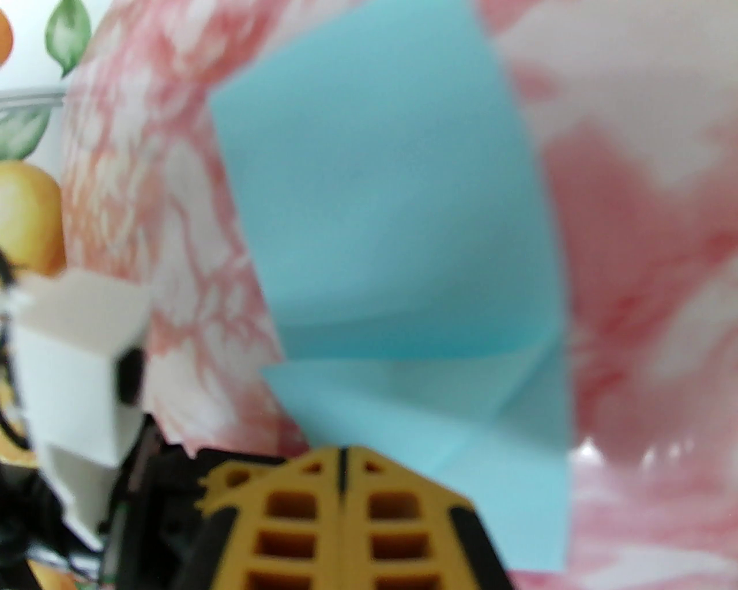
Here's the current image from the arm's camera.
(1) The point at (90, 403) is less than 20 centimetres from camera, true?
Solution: Yes
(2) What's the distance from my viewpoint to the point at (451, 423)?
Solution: Approx. 10.5 centimetres
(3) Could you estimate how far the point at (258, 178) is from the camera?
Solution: Approx. 13.9 centimetres
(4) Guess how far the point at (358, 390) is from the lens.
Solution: Approx. 12.5 centimetres
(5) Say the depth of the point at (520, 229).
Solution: Approx. 8.5 centimetres
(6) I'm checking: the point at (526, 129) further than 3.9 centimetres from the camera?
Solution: Yes
